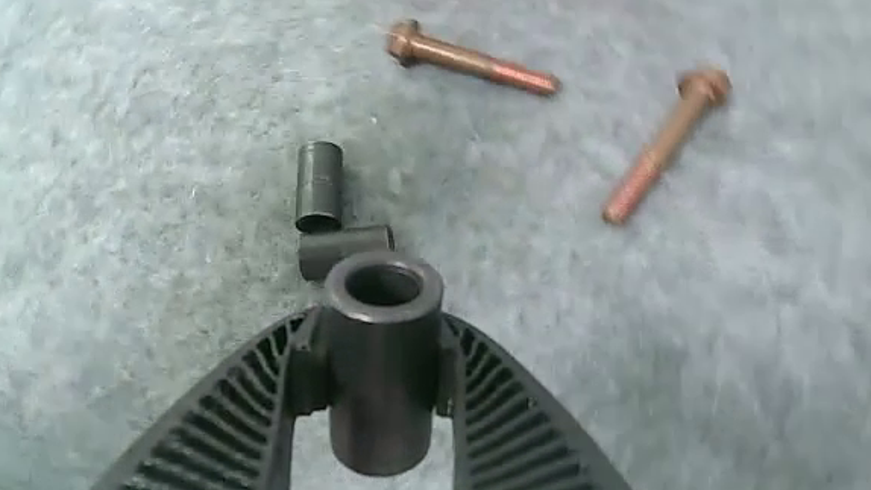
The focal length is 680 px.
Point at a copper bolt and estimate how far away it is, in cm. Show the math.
Position in the image: (703, 87)
Endpoints: (604, 207), (719, 70)
Span in pixels = √((719 − 604)² + (207 − 70)²) = 179 px
Actual span ≈ 7.2 cm
Distance = focal length × actual span / span in pixels = 680 × 7.2 / 179 = 27.4 cm
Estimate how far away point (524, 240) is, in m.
0.261
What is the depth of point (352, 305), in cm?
11.1
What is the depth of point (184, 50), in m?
0.329
